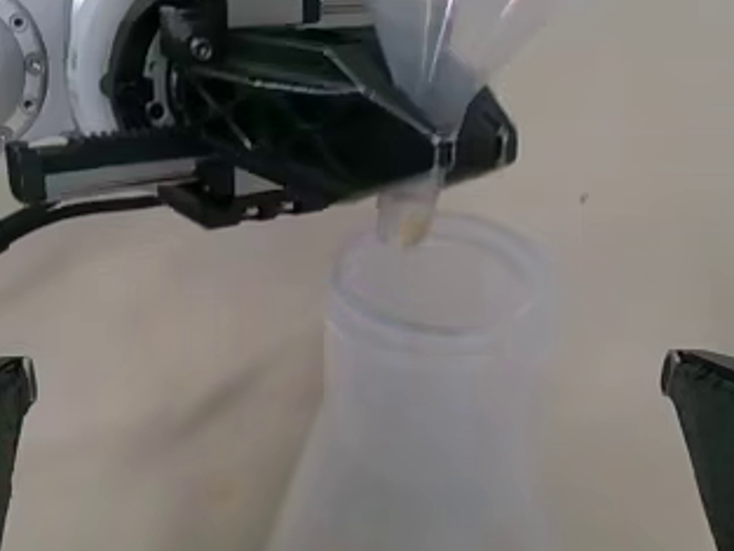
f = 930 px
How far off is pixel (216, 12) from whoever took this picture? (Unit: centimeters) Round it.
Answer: Approximately 19 cm.
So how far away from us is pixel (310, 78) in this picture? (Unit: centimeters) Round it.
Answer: Approximately 15 cm.
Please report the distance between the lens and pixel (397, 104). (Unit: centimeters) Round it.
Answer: Approximately 14 cm.
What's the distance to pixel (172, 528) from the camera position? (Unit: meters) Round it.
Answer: Approximately 0.27 m.
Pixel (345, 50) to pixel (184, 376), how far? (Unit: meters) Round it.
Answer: Approximately 0.19 m.
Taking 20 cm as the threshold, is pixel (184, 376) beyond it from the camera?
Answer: Yes.
